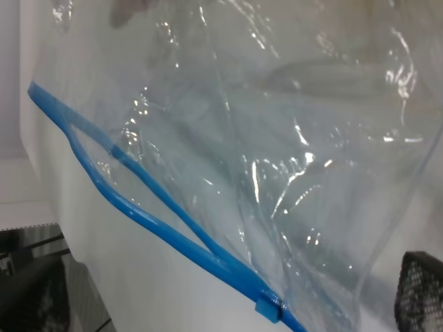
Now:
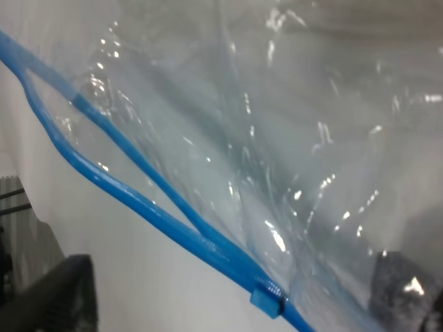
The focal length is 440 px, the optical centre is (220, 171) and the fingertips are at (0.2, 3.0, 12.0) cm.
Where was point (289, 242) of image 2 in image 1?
[279, 254]
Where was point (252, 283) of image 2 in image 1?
[256, 294]
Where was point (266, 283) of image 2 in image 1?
[268, 293]
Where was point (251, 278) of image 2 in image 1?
[256, 290]
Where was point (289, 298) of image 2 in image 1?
[285, 304]
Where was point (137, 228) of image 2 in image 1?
[167, 261]
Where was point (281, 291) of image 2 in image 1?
[278, 298]
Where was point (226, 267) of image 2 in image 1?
[236, 281]
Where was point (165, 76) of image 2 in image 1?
[185, 128]
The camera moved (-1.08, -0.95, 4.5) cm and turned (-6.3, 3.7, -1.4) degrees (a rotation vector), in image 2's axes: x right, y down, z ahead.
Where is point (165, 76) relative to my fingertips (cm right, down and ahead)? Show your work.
Match in image 1: (185, 128)
Lens distortion: small
Without the rotation = (185, 128) rotated by (6.3, -3.7, 1.4) degrees = (157, 77)
Shift in x = 157 − 165 = -8 px, too small to triangulate
Depth ≈ 22.2 cm
Right of the camera = (x − centre x) × depth ÷ focal length = (165 − 220) × 22.2 ÷ 440 = -2.8 cm
Down from the camera = (y − centre y) × depth ÷ focal length = (76 − 171) × 22.2 ÷ 440 = -4.8 cm
Offset = (right, down, depth) − fingertips = (-2.8, -4.8, 22.2) − (0.2, 3.0, 12.0) = (-3.0, -7.8, 10.2) cm
Between the fingers? no
